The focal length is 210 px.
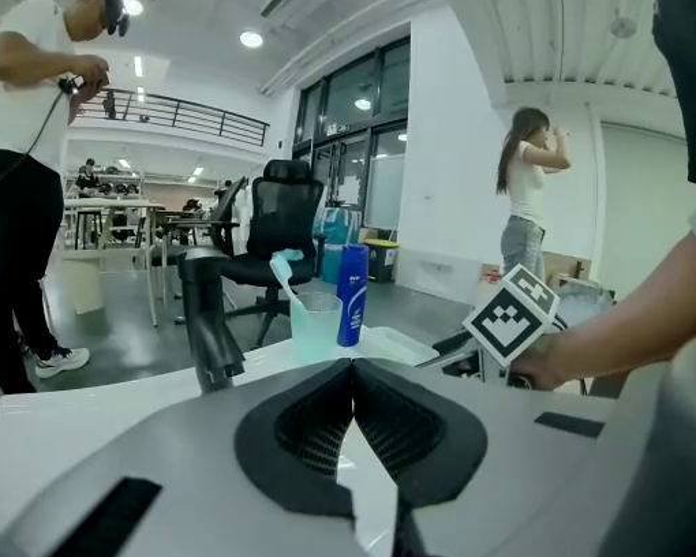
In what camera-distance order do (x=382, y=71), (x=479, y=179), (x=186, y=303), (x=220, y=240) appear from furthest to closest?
(x=382, y=71) > (x=479, y=179) > (x=220, y=240) > (x=186, y=303)

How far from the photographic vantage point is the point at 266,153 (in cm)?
467.0

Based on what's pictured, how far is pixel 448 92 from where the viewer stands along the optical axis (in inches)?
73.96

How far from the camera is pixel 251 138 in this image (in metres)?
4.426

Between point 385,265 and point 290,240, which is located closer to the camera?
point 290,240

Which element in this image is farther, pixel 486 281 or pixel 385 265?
pixel 385 265

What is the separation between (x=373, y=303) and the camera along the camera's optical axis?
192.5cm

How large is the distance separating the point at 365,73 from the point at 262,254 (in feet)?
14.201

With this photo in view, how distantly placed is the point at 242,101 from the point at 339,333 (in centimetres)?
630.4

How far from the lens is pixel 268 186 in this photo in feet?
4.237

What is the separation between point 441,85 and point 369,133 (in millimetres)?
1422

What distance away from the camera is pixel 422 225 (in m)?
2.449

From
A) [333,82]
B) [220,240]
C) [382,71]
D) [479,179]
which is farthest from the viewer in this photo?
[333,82]

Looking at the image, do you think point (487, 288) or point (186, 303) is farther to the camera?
point (487, 288)

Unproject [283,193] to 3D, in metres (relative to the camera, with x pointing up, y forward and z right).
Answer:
(0.583, 1.308, -0.449)

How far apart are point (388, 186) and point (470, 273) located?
1.889 metres

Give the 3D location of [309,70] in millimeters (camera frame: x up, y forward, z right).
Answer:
(4727, 3331, -906)

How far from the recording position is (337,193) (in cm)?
373.3

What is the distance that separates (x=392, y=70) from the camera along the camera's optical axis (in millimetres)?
2619

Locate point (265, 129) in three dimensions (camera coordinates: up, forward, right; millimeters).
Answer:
(4063, 4588, -2289)

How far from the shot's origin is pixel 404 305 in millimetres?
1986

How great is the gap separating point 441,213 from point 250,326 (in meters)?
2.303

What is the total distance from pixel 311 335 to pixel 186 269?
179mm
